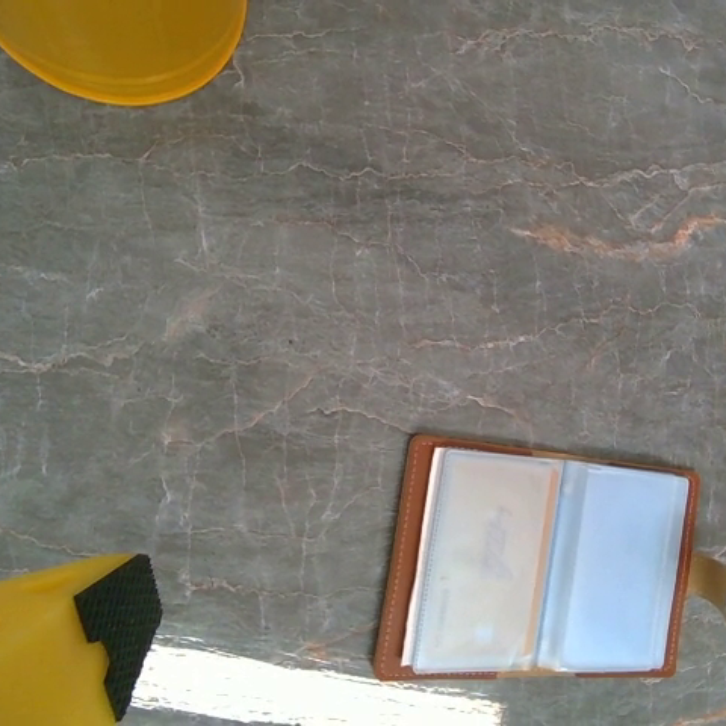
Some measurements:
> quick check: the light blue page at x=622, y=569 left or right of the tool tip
Right
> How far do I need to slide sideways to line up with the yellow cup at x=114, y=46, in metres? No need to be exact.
Left: 0.10 metres
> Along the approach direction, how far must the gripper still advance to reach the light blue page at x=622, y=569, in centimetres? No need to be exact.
14 centimetres
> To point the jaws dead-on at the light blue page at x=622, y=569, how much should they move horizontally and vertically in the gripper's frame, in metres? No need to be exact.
Right: 0.08 metres, then down: 0.14 metres
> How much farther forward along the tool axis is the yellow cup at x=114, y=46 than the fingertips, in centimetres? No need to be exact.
13 centimetres
